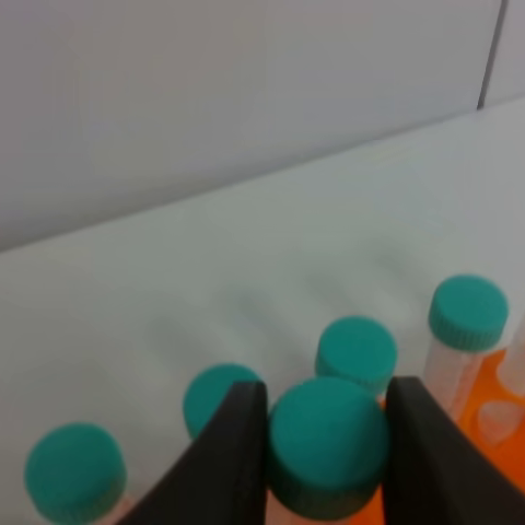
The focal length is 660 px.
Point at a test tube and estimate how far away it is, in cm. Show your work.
Pixel: (358, 350)
Edges: (321, 338), (395, 365)
Span in pixels = √((395 − 321)² + (365 − 338)²) = 79 px
Physical span ≈ 1.9 cm
Distance = focal length × physical span / span in pixels = 660 × 1.9 / 79 = 15.9 cm
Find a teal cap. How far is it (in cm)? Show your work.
Pixel: (328, 427)
Edges: (269, 448), (388, 448)
Span in pixels = 388 − 269 = 119 px
Physical span ≈ 1.9 cm
Distance = focal length × physical span / span in pixels = 660 × 1.9 / 119 = 10.5 cm
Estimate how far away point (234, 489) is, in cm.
7.9
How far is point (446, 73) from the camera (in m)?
0.421
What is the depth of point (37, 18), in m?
0.281
